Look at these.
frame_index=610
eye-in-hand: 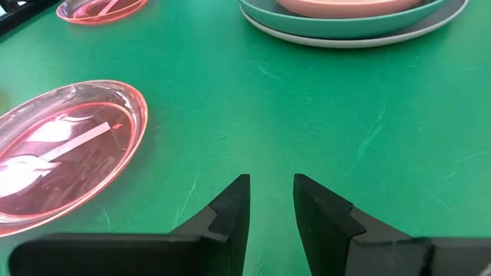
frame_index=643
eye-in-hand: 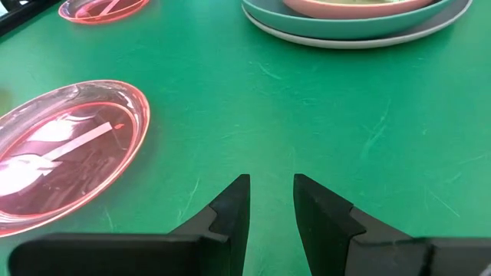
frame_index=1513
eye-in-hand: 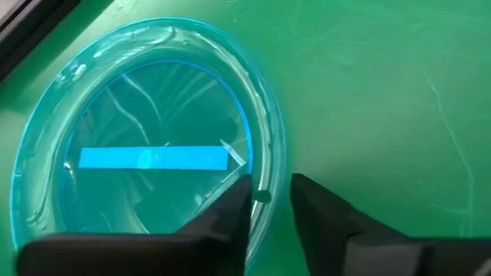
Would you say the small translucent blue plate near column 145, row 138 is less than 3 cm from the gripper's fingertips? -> No
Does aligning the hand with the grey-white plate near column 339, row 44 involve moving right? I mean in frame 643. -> Yes
